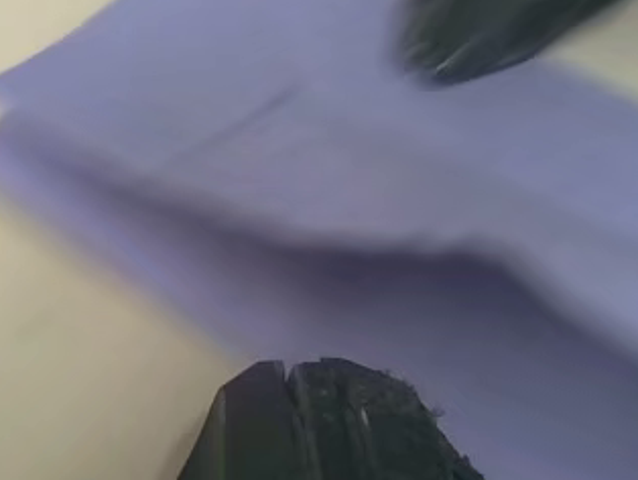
Input: How far into the scene is pixel 283,90, counting from the camera in inches? Just the number.
Output: 4.7
Input: Given pixel 153,344 and pixel 517,55, return the one farther from the camera.
Output: pixel 517,55
Input: Tell me the distance from the camera to pixel 279,88. Measure in inches. Just the number.
Output: 4.7
Input: What depth does the camera see pixel 313,145 at in inches? Just the number.
Output: 4.5
Input: How far away does pixel 362,440 sit from the point where this was shot in inches? Just the number.
Output: 2.7
